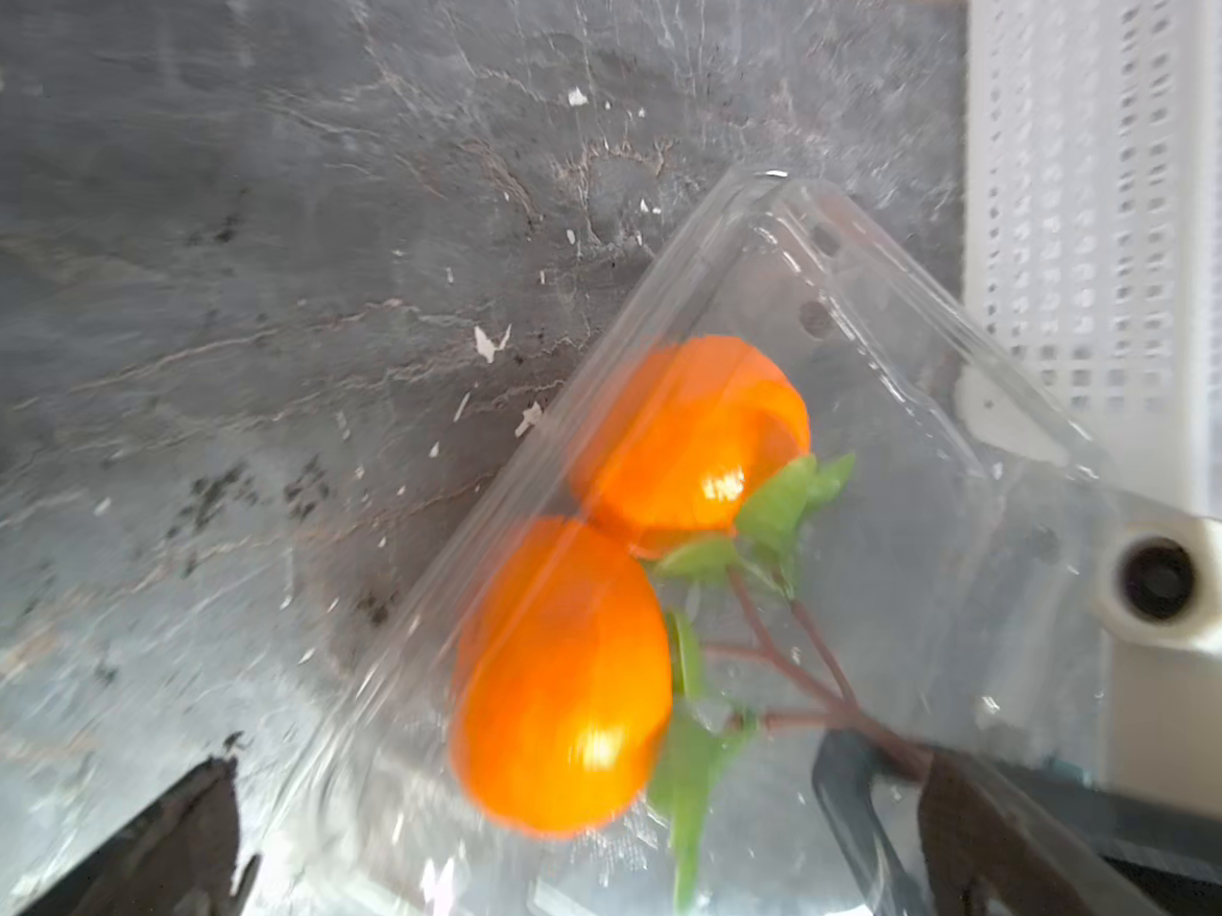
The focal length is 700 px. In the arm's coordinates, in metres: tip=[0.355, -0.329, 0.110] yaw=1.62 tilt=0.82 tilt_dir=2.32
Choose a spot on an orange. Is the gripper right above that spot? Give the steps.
Orange: at (558, 740)
Where the gripper would land: (341, 644)
Gap right in the picture ≈ 0.023 m
Gap up in the picture ≈ -0.009 m
Picture right, in the arm's axes = (cos(yaw), sin(yaw)) = (cos(1.62), sin(1.62)) = (-0.049, 0.999)
Picture up, in the arm's axes = (-sin(yaw), cos(yaw)) = (-0.999, -0.049)
Move = gap right × picture right + gap up × picture up = 0.023 × (-0.049, 0.999) + (-0.009) × (-0.999, -0.049) = (0.008, 0.023) m
Goal = tip + move = (0.355, -0.329) + (0.008, 0.023) = (0.363, -0.306) m
Distance to move = √(0.008² + 0.023²) = 0.024 m
Lined up (within 0.02 m)? 0.024 ≥ 0.02, so no
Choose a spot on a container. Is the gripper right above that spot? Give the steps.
Container: at (551, 910)
Where the gripper would land: (341, 644)
Gap right in the picture ≈ 0.065 m
Gap up in the picture ≈ -0.086 m
Picture right, in the arm's axes = (cos(yaw), sin(yaw)) = (cos(1.62), sin(1.62)) = (-0.049, 0.999)
Picture up, in the arm's axes = (-sin(yaw), cos(yaw)) = (-0.999, -0.049)
Move = gap right × picture right + gap up × picture up = 0.065 × (-0.049, 0.999) + (-0.086) × (-0.999, -0.049) = (0.083, 0.069) m
Goal = tip + move = (0.355, -0.329) + (0.083, 0.069) = (0.438, -0.260) m
Distance to move = √(0.083² + 0.069²) = 0.108 m
Lined up (within 0.02 m)? 0.108 ≥ 0.02, so no
